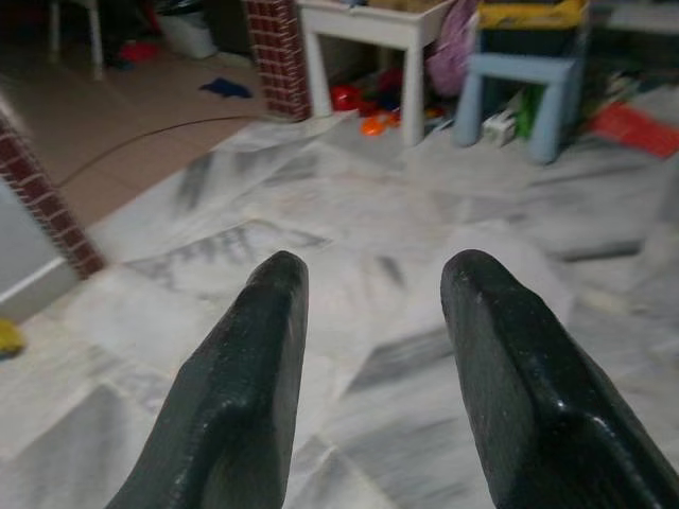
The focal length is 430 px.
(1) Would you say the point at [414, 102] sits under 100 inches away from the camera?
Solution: yes
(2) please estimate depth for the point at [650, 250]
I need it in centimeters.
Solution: 100.6 centimeters
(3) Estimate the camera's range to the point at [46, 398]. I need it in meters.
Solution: 0.885 meters
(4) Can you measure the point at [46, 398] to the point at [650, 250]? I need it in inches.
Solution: 54.4 inches
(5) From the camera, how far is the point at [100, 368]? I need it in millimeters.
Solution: 919 millimeters
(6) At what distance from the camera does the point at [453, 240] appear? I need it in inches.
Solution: 43.0 inches
